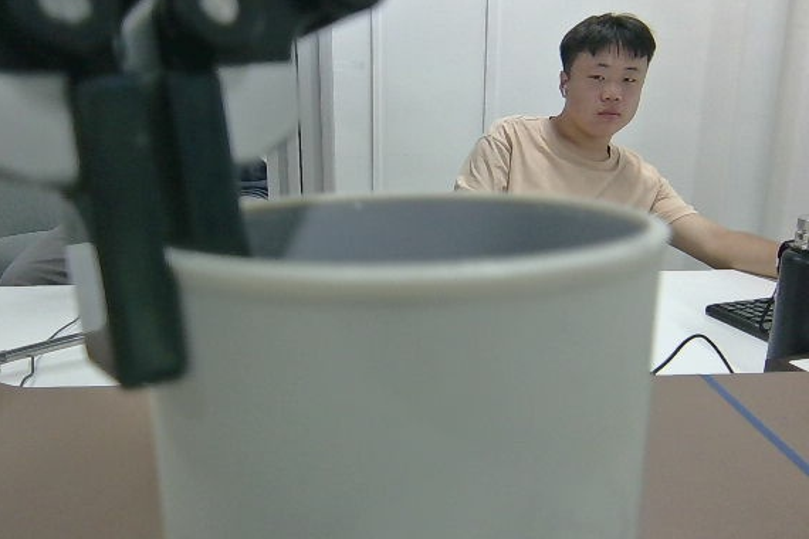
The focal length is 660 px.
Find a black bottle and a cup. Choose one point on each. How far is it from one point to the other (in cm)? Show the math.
Black bottle: pixel (788, 339), depth ≈ 82.3 cm
Cup: pixel (406, 413), depth ≈ 9.0 cm
Difference across the image ≈ 54.3 cm
Depth difference = 82.3 - 9.0 = 73.3 cm
Distance = √(difference across the image² + depth difference²) = √(54.3² + 73.3²) = 91.2 cm
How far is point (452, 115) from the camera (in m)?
2.507
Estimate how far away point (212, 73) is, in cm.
10.3
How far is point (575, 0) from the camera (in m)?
2.402
